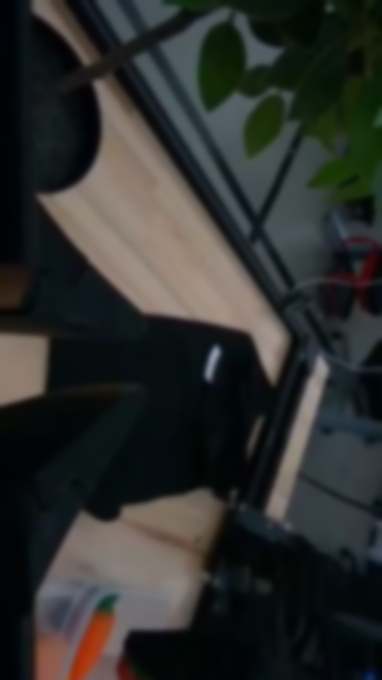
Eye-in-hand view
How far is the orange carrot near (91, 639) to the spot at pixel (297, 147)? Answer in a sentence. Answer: That's roughly 265.7 centimetres.
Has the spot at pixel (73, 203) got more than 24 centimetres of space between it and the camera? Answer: Yes.
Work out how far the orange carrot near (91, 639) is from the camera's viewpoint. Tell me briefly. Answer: Roughly 47.2 centimetres.
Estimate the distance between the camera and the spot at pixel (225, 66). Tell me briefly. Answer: Roughly 16.5 centimetres.
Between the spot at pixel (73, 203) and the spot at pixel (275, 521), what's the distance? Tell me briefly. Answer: Roughly 64.8 centimetres.
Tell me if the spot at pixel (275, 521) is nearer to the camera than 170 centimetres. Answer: Yes.
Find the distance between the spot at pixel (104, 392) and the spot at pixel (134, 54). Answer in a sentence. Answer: My estimate is 22.0 centimetres.
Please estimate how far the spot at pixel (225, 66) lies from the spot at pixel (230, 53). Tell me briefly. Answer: Close to 0.5 centimetres.
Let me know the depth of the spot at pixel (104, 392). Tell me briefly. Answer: 9.8 centimetres.
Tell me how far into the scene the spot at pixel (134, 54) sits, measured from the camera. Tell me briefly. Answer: 24.3 centimetres from the camera.
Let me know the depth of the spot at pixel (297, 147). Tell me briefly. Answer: 260.6 centimetres.
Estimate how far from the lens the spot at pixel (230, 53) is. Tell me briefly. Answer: Somewhere near 16.4 centimetres.
